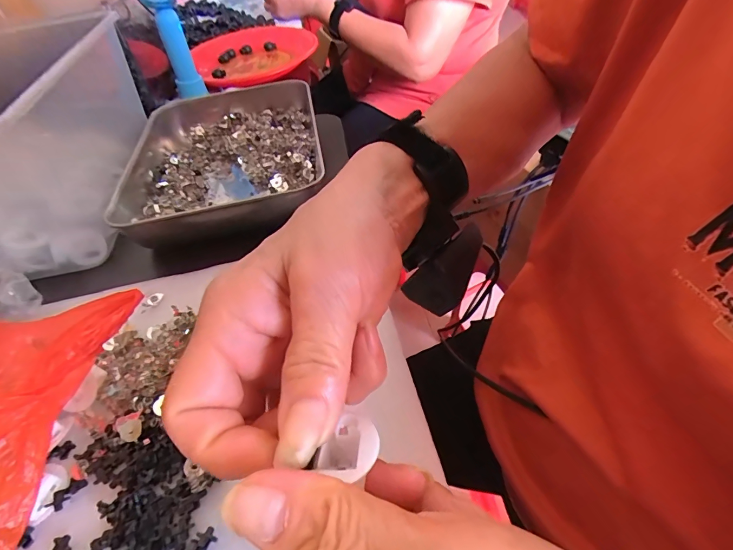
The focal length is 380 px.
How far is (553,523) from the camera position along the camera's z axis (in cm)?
27.3

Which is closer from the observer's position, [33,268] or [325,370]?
[325,370]

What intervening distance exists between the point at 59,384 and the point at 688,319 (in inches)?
12.21

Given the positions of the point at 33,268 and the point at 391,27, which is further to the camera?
the point at 391,27

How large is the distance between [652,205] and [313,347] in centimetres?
16.9

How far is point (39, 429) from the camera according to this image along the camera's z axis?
20.6cm

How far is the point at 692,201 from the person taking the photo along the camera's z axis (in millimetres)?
157

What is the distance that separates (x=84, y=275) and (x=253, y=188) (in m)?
0.18

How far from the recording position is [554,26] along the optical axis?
0.25 meters

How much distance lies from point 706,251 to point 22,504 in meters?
0.34

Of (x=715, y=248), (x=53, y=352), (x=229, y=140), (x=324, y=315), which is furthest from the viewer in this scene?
(x=229, y=140)

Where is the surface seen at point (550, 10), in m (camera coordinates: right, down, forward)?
(0.122, -0.175, 0.254)

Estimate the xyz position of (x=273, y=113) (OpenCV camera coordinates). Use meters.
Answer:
(-0.120, -0.208, 0.494)

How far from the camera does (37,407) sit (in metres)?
0.20

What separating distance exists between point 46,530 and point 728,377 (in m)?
0.33

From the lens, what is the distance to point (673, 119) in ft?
0.56

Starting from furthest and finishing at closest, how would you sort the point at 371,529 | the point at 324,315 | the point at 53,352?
1. the point at 53,352
2. the point at 324,315
3. the point at 371,529

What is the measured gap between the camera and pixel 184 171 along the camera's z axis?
43.7 cm

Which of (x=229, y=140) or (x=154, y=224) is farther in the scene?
(x=229, y=140)

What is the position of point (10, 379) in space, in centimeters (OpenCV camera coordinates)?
(-20.6, 6.0, 22.1)

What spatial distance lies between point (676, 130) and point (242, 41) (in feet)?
2.37

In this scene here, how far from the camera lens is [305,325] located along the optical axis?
0.13 m

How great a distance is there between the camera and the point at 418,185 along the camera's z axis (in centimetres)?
19.9
